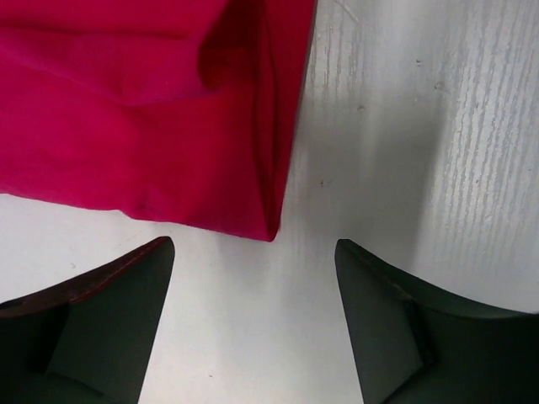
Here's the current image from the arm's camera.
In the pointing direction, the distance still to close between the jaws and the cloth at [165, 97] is 0.027 m.
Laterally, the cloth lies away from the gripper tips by 0.032 m to the left.
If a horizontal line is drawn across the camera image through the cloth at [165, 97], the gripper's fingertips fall below it.
